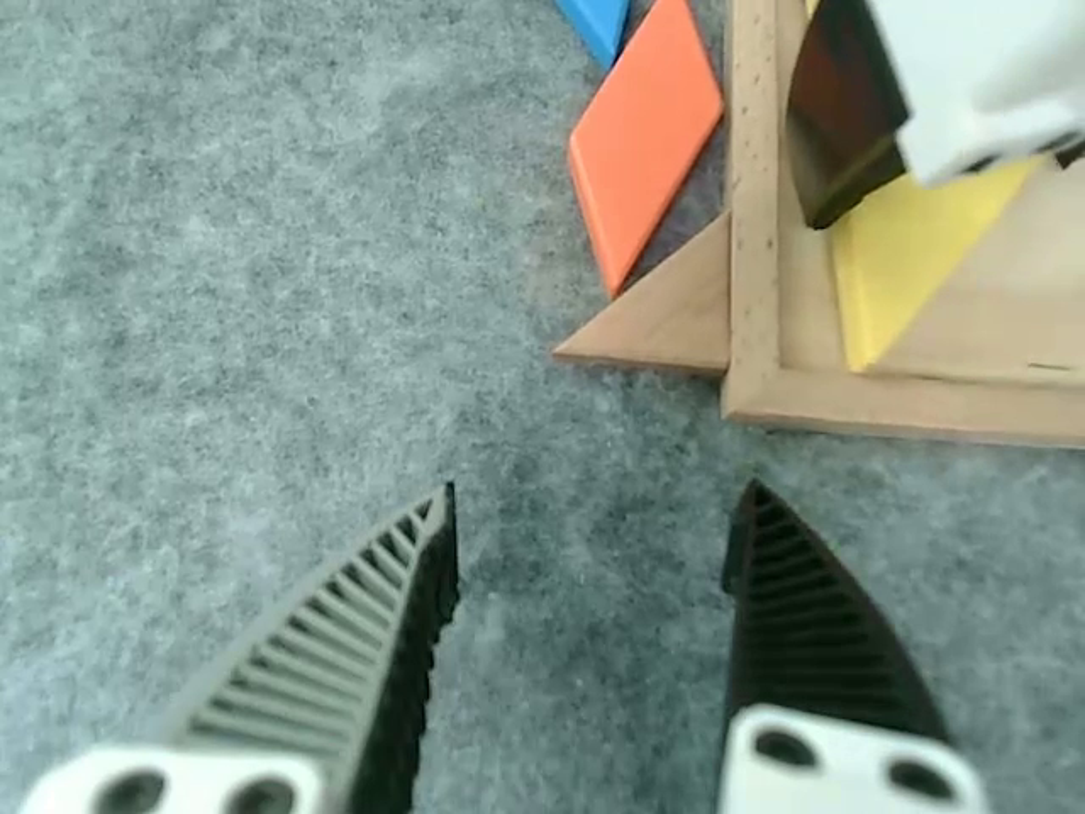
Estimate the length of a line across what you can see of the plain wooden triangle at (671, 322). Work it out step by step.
Actual size ≈ 2.2 cm
Opposite edges: (638, 280), (714, 375)
Apparent size = √((714 - 638)² + (375 - 280)²) = 122 px
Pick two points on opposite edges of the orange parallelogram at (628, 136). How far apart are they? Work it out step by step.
Actual size ≈ 2.4 cm
Opposite edges: (583, 110), (690, 172)
Apparent size = √((690 - 583)² + (172 - 110)²) = 124 px
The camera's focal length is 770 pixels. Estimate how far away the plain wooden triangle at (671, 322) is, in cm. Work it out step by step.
Depth = focal length · actual size / apparent size = 770 · 2.2 / 122 = 13.9 cm
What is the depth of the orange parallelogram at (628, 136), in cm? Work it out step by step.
Depth = focal length · actual size / apparent size = 770 · 2.4 / 124 = 14.9 cm
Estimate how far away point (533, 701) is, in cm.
12.9
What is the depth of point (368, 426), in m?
0.139
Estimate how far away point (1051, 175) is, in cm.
14.9
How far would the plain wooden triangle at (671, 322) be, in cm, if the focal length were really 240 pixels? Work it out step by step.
Depth = focal length · actual size / apparent size = 240 · 2.2 / 122 = 4.3 cm
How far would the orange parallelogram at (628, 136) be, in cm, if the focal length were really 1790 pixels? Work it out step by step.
Depth = focal length · actual size / apparent size = 1790 · 2.4 / 124 = 34.6 cm
